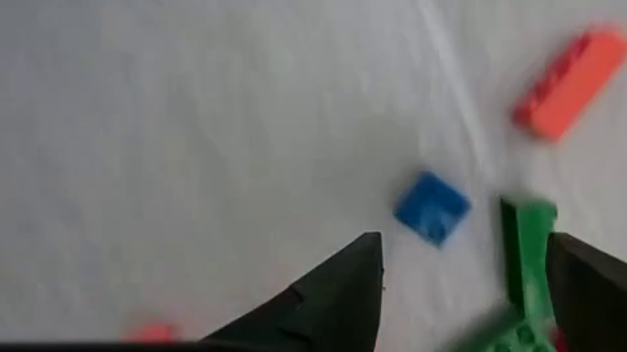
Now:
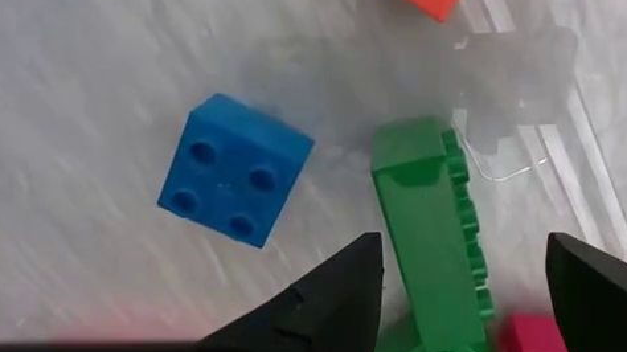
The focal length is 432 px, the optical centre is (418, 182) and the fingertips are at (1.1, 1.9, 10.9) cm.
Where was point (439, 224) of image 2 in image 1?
[539, 247]
